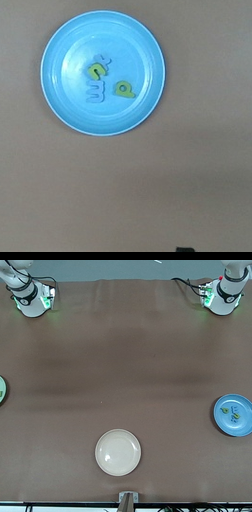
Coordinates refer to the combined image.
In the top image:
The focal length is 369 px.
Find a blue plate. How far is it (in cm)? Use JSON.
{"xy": [68, 93], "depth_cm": 61.1}
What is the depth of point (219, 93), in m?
0.610
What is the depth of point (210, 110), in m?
0.613
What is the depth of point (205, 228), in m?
0.638
